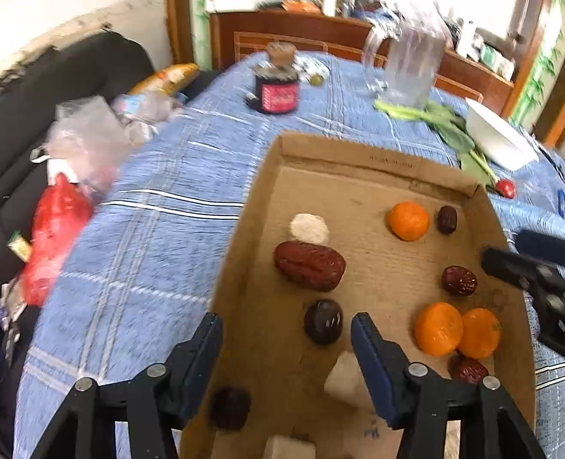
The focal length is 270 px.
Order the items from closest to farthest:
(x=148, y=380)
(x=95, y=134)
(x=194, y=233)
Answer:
(x=148, y=380), (x=194, y=233), (x=95, y=134)

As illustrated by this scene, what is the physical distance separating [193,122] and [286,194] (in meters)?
0.16

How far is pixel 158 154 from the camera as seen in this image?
0.792ft

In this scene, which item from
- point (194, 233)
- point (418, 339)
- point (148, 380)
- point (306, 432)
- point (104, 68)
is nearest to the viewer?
point (148, 380)

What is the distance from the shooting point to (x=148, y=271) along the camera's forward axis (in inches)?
6.70

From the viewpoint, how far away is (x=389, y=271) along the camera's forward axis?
17.9 cm

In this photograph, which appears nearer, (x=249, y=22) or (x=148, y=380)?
(x=148, y=380)

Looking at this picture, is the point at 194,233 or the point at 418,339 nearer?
the point at 418,339

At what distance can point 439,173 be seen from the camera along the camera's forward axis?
0.21 metres

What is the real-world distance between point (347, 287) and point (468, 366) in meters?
0.10

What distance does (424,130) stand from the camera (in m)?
0.32

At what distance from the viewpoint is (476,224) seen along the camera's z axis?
0.20 metres

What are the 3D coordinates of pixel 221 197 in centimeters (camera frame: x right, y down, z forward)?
(-5.1, -2.7, 21.9)

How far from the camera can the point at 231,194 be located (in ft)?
0.73

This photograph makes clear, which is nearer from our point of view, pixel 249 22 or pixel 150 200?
pixel 150 200

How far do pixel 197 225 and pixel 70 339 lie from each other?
13.2 centimetres

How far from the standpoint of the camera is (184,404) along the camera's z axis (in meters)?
0.06

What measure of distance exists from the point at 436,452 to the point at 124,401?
0.289ft

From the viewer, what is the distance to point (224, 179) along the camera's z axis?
231 mm

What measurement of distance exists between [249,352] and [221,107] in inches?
11.22

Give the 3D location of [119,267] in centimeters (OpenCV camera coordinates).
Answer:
(-12.1, 2.6, 16.7)

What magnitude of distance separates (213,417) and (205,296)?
7.9 cm

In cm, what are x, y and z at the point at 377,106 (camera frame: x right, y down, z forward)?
(13.9, -18.4, 34.2)
